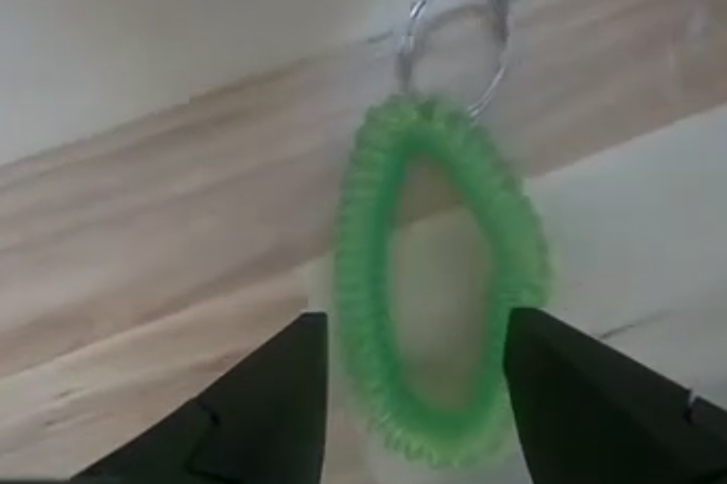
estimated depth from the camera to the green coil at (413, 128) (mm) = 117
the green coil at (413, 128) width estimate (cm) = 3.6
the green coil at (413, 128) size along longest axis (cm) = 6.1
